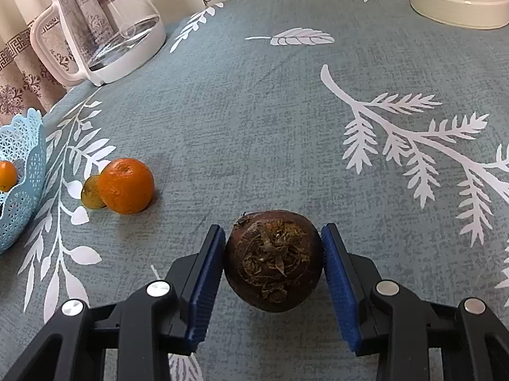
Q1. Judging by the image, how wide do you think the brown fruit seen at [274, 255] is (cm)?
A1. 3.7

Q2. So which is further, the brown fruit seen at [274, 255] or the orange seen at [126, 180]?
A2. orange

